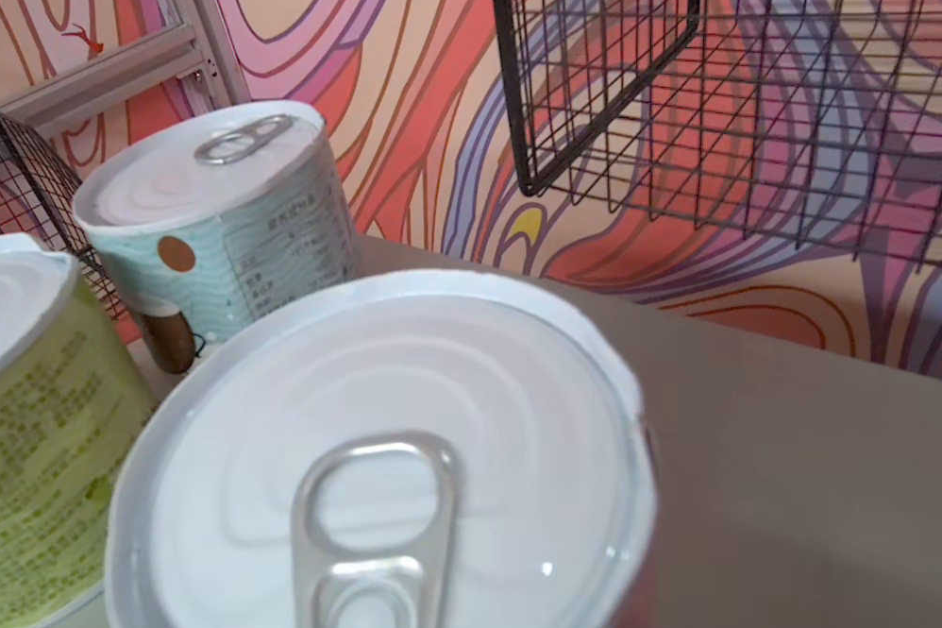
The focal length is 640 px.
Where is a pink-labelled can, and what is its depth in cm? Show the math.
Location: (382, 514)
Edge pixels: (106, 576), (647, 576)
Size in pixels = 647 - 106 = 541 px
Physical size ≈ 6.3 cm
Distance = focal length · physical size / size in pixels = 640 · 6.3 / 541 = 7.5 cm
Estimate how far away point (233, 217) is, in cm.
16.1
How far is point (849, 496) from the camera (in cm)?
13.2
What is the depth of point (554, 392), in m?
0.088
